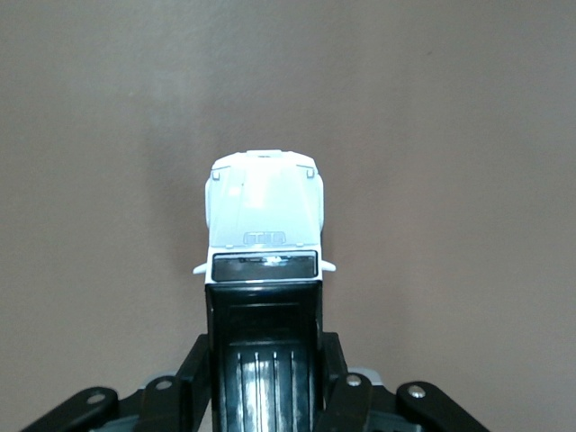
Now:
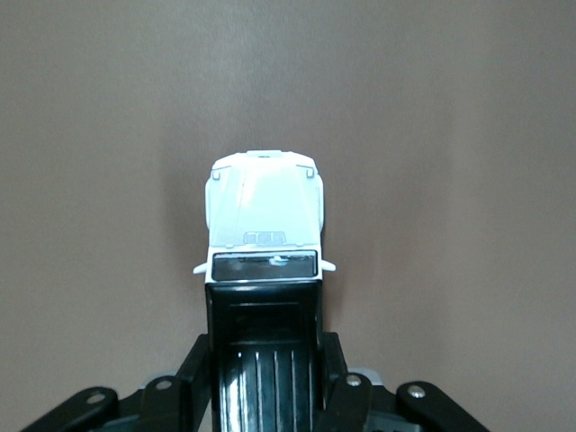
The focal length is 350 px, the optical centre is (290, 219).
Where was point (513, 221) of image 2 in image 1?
[462, 341]
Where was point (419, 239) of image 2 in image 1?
[385, 364]
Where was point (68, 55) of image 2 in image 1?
[64, 231]
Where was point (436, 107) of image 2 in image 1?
[395, 253]
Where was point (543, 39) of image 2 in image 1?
[478, 190]
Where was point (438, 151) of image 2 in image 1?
[398, 289]
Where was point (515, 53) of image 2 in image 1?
[457, 203]
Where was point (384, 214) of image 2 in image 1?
[354, 346]
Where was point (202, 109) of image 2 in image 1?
[190, 271]
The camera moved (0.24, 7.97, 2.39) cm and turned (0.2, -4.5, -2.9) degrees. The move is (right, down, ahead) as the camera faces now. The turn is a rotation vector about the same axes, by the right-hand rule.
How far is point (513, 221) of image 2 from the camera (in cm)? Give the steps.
Same point in image 1: (462, 341)
Lens distortion: small
Corrected for the turn = (462, 341) rotated by (-0.2, 4.5, 2.9) degrees = (491, 357)
Parallax in y = 357 − 221 = 136 px
Pixels from centre = 357 − 219 = 138 px
Depth = (focal length × move down − pixels from centre × move ahead) / parallax = (350 × 7.97 − 138 × 2.39) / 136 = (2789.5 − 329.82) / 136 = 2459.68 / 136 = 18.1 cm
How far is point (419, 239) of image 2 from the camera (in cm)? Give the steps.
Same point in image 1: (385, 364)
Lens distortion: small
Corrected for the turn = (385, 364) rotated by (-0.2, 4.5, 2.9) degrees = (408, 374)
Parallax in y = 374 − 239 = 135 px
Pixels from centre = 374 − 219 = 155 px
Depth = (focal length × move down − pixels from centre × move ahead) / parallax = (350 × 7.97 − 155 × 2.39) / 135 = (2789.5 − 370.45) / 135 = 2419.05 / 135 = 17.9 cm
